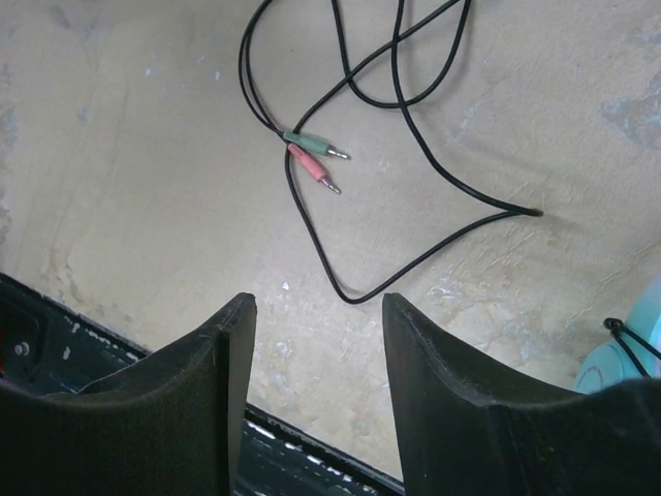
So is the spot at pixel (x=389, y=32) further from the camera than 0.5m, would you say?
no
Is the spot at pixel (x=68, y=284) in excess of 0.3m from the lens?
yes
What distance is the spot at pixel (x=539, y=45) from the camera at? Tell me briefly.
0.247m, roughly.
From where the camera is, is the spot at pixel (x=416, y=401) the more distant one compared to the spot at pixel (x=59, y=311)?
no
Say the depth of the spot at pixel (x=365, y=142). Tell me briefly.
The depth is 0.290m.
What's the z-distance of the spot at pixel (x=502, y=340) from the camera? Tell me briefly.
Around 0.261m.
